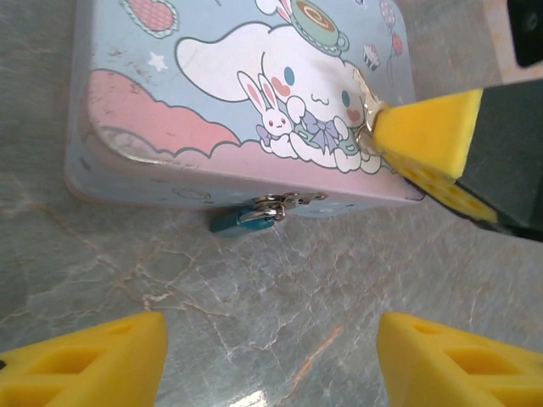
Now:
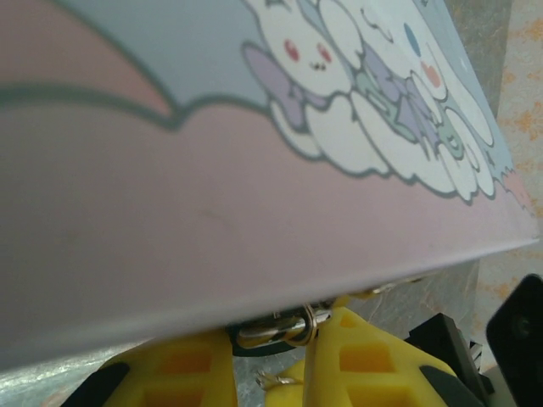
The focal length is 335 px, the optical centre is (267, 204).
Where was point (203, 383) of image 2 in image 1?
on the gripper
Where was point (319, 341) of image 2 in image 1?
on the gripper
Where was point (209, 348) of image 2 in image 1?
on the gripper
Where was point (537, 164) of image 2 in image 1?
out of view
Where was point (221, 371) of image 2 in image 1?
on the gripper
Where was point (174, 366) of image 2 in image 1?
on the gripper
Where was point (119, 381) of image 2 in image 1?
on the gripper
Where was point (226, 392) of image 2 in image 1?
on the gripper
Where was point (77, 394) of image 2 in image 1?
on the gripper
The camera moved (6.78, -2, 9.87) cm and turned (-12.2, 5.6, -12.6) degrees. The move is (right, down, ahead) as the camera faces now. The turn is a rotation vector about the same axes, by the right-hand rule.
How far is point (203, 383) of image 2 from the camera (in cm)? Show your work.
In image 1: it moves with the camera, so can't triangulate
Depth ~ 5.8 cm
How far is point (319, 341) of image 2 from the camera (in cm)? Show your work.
In image 1: it moves with the camera, so can't triangulate
Depth ~ 7.3 cm
